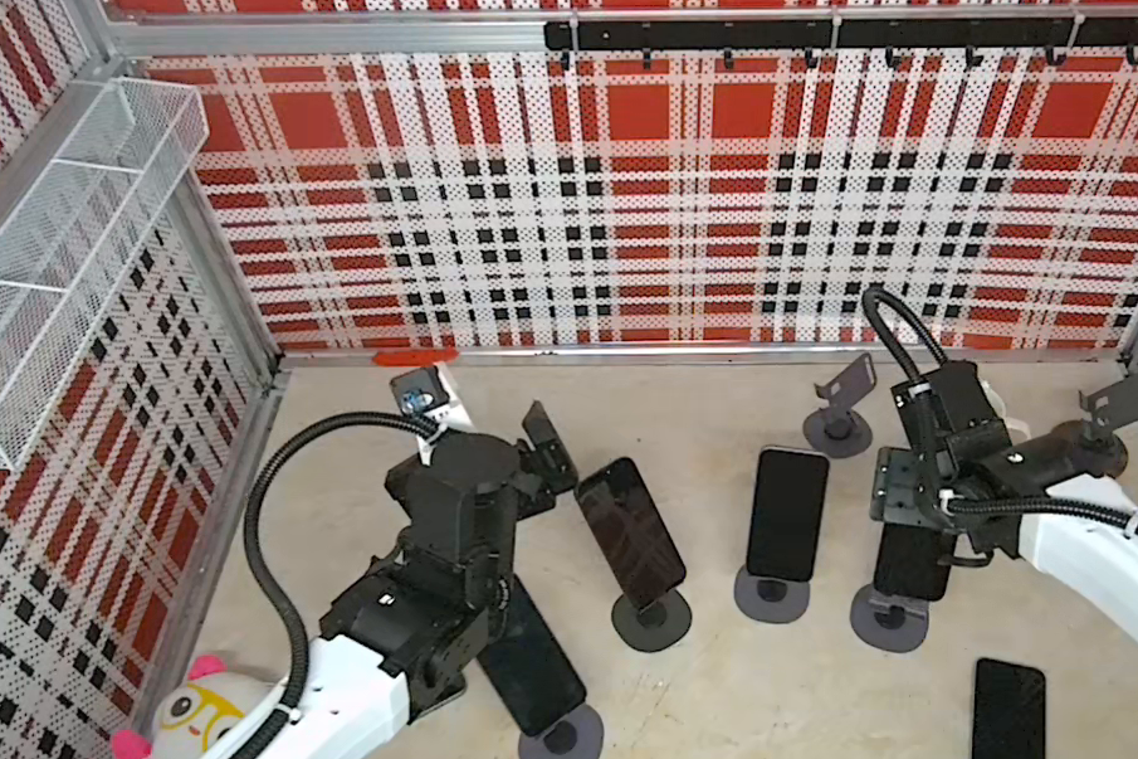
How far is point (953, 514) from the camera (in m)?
0.64
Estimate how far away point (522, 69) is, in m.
0.96
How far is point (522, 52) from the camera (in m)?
0.95
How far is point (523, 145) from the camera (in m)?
1.04
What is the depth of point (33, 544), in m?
0.83
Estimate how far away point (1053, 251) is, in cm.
116.2
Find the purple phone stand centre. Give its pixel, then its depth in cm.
(836, 431), 114.3 cm
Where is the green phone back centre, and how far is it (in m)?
(790, 485), 0.909 m
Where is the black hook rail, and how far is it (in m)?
(1051, 34), 0.899 m
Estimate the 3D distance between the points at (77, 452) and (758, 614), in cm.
69.9
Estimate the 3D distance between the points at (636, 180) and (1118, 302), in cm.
65.5
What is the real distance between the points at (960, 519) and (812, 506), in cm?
28.4
